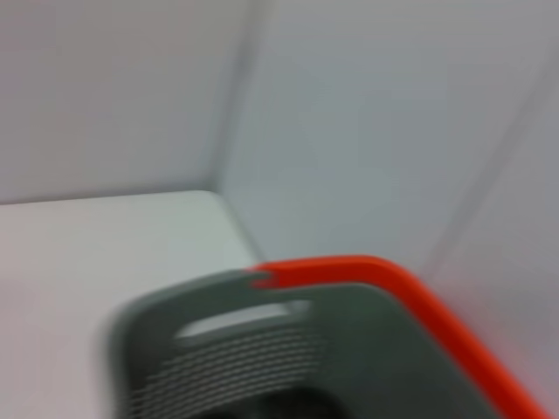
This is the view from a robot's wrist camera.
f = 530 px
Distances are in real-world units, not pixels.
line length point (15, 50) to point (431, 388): 52 cm.
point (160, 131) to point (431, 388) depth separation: 26 cm.
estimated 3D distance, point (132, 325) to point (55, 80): 36 cm.
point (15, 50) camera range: 56 cm.
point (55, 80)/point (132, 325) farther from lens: Point (55, 80).
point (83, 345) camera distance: 54 cm.
